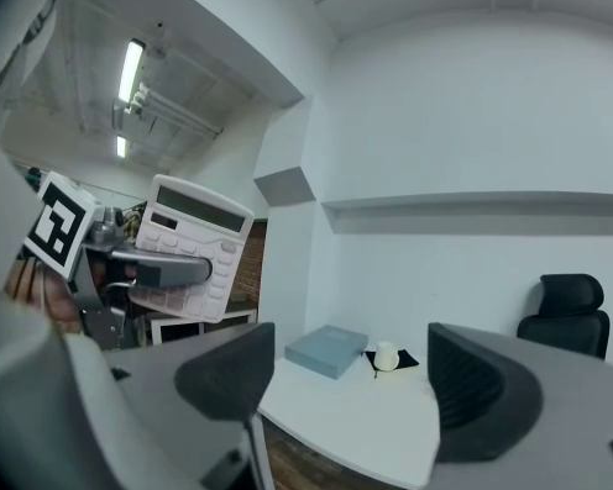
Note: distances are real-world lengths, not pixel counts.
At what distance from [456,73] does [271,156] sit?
1.20 meters

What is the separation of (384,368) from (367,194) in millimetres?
756

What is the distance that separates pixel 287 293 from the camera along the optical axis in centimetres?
105.4

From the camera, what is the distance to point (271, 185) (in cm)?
111.2

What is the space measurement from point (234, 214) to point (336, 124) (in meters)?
1.12

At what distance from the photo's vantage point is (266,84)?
0.94 meters

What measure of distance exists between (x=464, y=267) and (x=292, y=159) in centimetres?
101.0

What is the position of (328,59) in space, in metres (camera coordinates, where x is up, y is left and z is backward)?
(1.523, -0.100, -1.124)

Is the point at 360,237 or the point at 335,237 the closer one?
the point at 360,237

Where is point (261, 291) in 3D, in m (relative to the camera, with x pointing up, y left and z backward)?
(-0.302, 0.295, -1.212)

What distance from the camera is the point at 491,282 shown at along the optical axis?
0.56 m

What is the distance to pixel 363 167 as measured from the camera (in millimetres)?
863

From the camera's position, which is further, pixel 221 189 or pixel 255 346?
pixel 221 189

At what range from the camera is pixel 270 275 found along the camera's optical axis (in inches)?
46.15

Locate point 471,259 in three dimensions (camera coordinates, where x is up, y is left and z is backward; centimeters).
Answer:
(-8.1, -72.1, -62.9)

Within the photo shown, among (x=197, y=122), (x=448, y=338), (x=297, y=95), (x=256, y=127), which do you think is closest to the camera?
(x=448, y=338)

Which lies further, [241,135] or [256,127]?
[241,135]

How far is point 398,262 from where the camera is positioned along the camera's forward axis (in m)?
0.86

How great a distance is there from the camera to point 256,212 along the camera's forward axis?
149.5 cm

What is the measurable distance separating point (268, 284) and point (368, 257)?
632 mm

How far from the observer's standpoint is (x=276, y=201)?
47.31 inches

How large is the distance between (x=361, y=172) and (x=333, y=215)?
33.3cm

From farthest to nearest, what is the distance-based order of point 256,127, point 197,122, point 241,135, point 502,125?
point 197,122 > point 241,135 > point 256,127 > point 502,125
